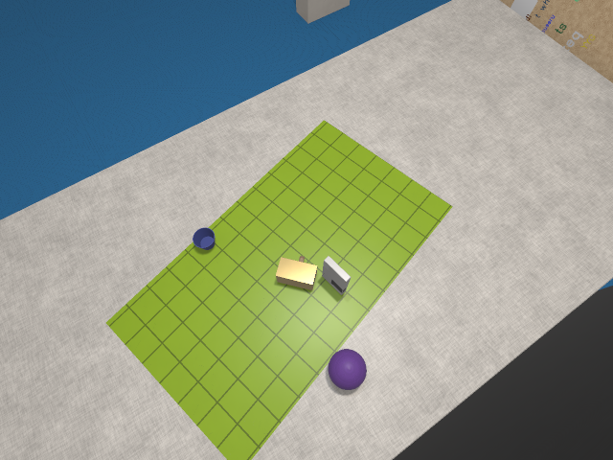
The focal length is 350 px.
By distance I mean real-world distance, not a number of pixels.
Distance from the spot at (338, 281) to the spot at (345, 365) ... 14.4 cm
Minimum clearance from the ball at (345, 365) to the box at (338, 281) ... 10.4 cm
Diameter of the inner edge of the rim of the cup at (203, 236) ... 4.3 cm
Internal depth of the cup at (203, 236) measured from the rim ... 2.9 cm
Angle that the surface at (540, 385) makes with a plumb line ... 0 deg
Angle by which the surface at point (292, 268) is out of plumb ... 90 deg
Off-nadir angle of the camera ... 24 deg
